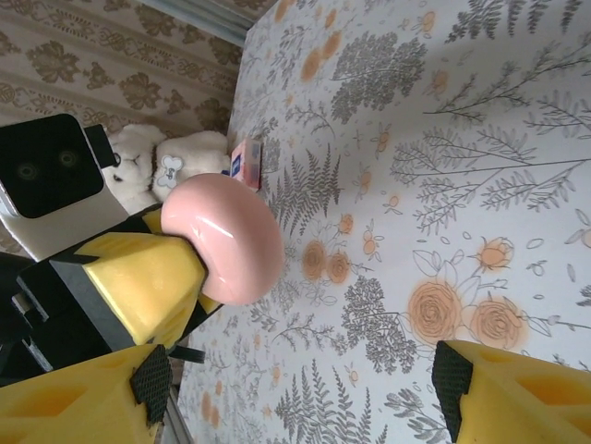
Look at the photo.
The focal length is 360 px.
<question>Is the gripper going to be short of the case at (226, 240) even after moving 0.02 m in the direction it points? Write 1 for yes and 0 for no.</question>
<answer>1</answer>
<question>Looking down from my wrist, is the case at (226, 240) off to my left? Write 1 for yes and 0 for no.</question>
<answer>1</answer>
